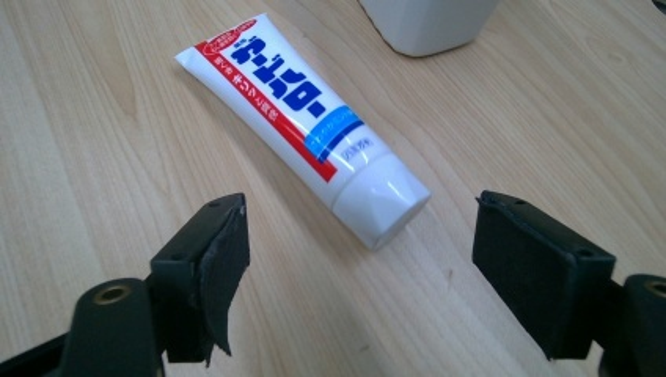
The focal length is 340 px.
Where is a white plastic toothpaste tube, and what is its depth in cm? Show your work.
Position in the image: (245, 63)
Opposite edges: (278, 153), (337, 94)
Span in pixels = sqrt((337 - 278)^2 + (153 - 94)^2) = 83 px
Real span: about 3.9 cm
Depth = focal length * real span / span in pixels = 340 * 3.9 / 83 = 16.0 cm
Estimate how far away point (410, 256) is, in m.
0.169
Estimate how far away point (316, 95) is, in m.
0.161
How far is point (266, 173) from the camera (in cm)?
18.0
